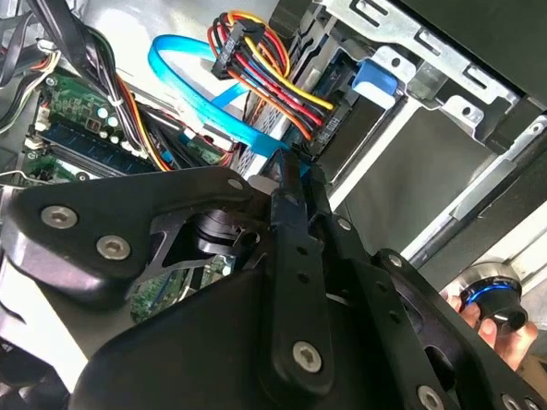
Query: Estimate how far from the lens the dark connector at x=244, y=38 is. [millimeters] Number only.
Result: 136
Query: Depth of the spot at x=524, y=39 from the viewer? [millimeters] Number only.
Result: 113
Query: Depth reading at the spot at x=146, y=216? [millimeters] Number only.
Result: 81
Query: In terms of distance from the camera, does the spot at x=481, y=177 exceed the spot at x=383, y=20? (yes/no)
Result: yes
